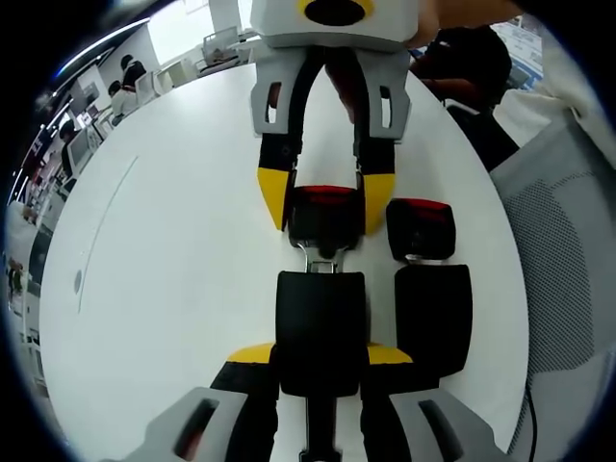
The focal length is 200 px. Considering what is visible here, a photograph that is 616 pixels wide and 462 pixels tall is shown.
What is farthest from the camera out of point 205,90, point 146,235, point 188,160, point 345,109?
point 205,90

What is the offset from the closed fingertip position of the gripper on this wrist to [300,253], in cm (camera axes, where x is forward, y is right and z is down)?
(3.1, -1.6, -5.4)

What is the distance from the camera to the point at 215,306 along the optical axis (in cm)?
13.0

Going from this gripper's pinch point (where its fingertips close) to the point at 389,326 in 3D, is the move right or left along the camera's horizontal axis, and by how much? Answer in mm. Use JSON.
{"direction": "right", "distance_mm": 44}

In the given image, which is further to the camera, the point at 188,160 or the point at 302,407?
the point at 188,160

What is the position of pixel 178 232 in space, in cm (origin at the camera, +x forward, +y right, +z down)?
(15.6, -12.9, -1.3)

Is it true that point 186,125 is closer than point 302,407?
No

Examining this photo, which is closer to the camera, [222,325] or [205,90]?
[222,325]

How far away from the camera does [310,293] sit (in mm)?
104

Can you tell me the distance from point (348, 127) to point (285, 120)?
132 millimetres

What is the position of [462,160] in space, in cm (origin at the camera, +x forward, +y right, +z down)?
(19.3, 18.1, -10.9)

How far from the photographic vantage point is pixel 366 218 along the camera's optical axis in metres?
0.137

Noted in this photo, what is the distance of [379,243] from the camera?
0.148 meters

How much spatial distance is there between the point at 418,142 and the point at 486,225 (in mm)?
123

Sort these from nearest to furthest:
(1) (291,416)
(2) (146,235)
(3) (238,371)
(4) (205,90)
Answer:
(3) (238,371) < (1) (291,416) < (2) (146,235) < (4) (205,90)

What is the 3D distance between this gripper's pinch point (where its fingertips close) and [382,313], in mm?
44

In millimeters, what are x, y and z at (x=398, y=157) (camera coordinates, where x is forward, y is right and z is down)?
(188, 84, -94)

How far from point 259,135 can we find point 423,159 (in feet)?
0.567

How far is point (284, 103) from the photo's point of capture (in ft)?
0.334

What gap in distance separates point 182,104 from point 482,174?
0.567m

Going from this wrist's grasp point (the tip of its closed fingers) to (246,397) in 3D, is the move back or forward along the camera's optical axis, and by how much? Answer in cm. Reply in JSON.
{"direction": "back", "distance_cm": 5.9}

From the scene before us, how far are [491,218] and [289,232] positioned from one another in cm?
20.5

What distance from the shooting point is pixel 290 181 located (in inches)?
5.04

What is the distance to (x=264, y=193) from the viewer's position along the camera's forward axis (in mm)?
131

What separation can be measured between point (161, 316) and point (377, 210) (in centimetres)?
19.0

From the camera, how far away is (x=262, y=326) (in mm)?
125

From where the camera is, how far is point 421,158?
0.618 feet
